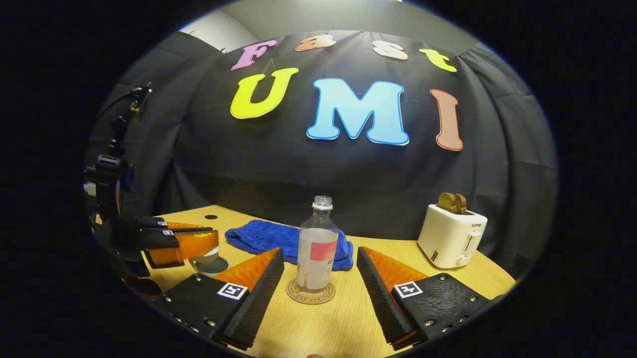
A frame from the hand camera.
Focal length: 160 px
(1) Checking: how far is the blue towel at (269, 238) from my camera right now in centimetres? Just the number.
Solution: 39.1
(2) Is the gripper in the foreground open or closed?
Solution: It is open.
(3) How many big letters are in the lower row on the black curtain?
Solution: Three letters.
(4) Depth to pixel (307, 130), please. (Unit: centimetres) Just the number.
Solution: 57.5
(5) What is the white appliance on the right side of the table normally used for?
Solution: It is a toaster, used for browning slices of bread.
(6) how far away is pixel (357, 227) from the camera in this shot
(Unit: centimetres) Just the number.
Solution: 54.6
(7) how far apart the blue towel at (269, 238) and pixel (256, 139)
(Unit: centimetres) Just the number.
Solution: 46.9
